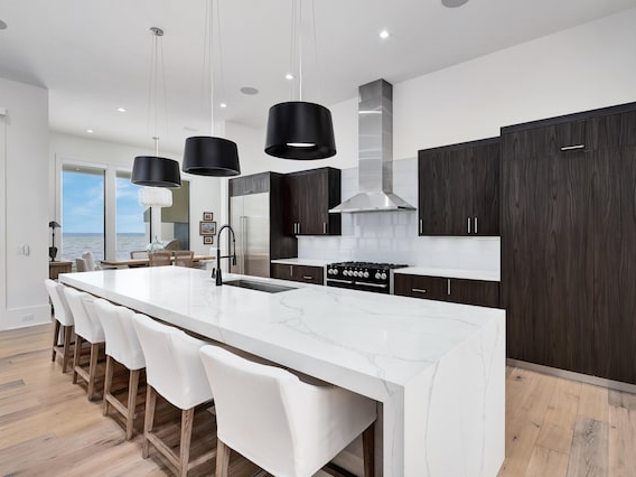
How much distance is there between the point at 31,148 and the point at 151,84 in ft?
6.02

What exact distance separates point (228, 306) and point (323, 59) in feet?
10.4

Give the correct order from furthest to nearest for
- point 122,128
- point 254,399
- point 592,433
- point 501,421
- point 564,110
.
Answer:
1. point 122,128
2. point 564,110
3. point 592,433
4. point 501,421
5. point 254,399

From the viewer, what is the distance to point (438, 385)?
1.18 m

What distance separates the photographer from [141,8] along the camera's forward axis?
3021 mm

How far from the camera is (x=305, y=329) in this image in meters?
1.53

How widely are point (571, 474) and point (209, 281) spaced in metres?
2.67

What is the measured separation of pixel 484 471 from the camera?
163cm

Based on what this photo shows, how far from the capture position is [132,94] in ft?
16.2

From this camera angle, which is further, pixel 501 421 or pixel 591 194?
pixel 591 194

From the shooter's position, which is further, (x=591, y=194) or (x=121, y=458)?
(x=591, y=194)

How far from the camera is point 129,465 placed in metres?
1.85

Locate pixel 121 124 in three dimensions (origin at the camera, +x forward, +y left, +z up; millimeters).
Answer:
(6326, 3633, 2098)

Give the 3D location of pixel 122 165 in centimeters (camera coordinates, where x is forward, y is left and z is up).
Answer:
(769, 439, 164)

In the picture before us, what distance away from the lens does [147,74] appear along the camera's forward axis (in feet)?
14.2

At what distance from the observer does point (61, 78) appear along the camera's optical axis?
439 cm

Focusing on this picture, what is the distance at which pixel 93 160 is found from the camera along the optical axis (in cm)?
726

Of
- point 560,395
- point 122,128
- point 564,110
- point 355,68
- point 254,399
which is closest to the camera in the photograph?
point 254,399

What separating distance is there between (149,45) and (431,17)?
285cm

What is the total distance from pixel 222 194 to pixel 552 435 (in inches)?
222

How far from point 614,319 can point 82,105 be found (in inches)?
279

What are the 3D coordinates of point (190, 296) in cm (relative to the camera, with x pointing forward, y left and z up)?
(231, 85, -39)

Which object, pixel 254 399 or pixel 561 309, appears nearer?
pixel 254 399
